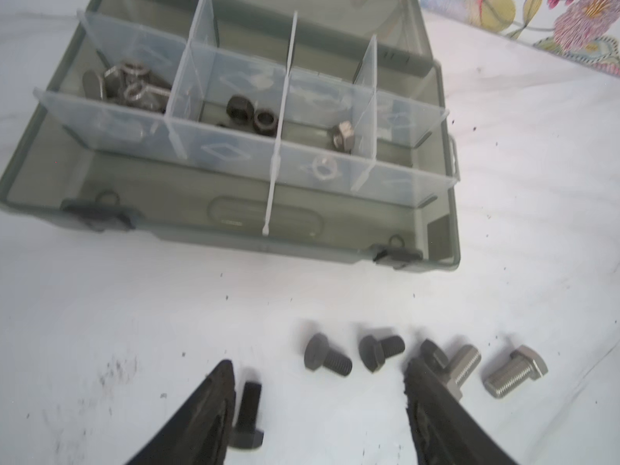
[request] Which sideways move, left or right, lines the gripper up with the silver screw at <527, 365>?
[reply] right
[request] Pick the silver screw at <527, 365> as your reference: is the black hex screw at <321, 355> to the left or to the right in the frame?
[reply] left
